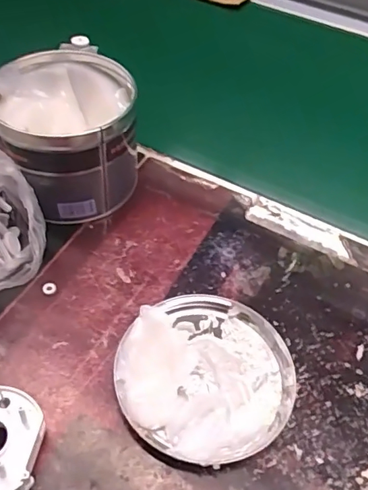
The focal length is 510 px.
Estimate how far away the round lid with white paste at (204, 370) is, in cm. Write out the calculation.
Edge pixels: (114, 380), (296, 381)
True span ~ 13.3 cm
Apparent span = sqrt((296 - 114)**2 + (381 - 380)**2) = 182 px
Distance from the camera = focal length * true span / apparent span = 510 * 13.3 / 182 = 37.3 cm
